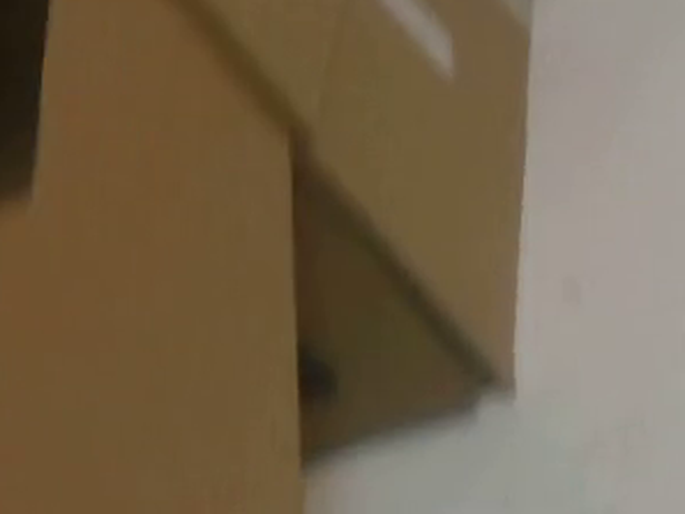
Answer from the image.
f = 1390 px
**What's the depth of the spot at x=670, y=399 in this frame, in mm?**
Roughly 467 millimetres.

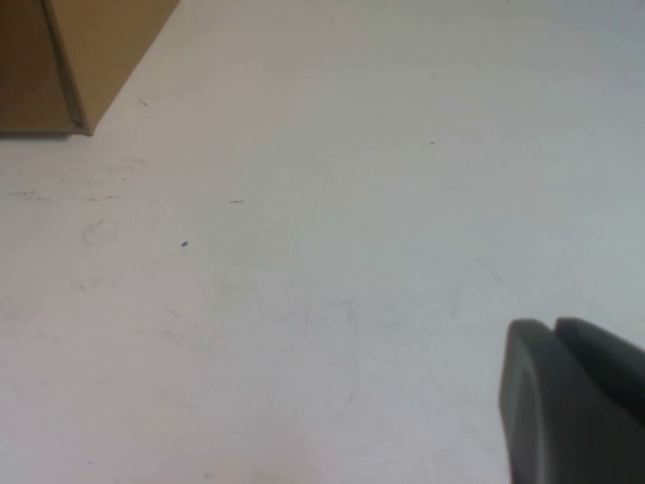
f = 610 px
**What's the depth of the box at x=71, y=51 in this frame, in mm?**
Roughly 388 millimetres.

